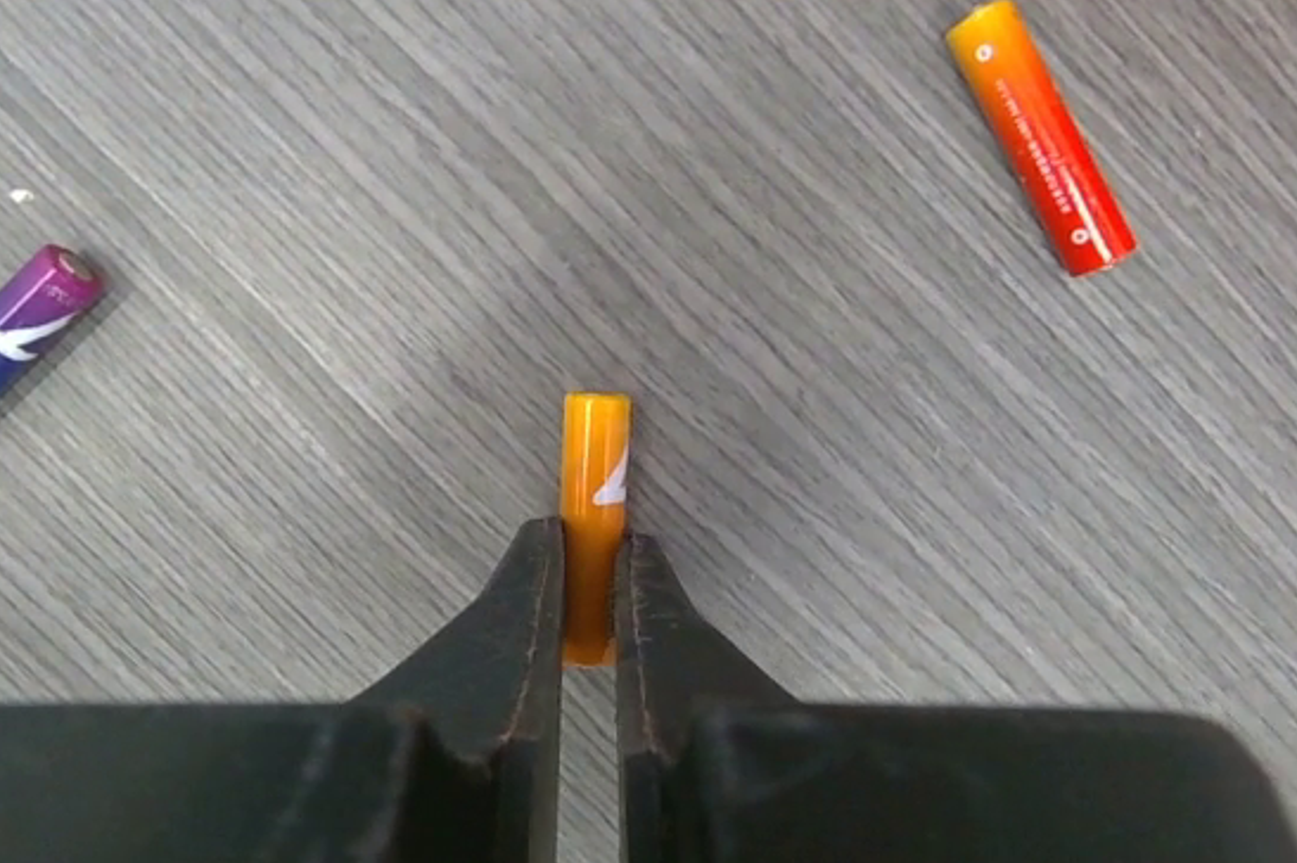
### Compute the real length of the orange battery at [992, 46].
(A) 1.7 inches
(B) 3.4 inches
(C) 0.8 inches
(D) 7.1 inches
A

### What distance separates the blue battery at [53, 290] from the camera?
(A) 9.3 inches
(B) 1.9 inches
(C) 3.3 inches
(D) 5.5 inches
D

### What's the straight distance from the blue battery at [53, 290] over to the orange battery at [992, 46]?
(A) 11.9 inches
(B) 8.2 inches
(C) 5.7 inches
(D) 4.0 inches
C

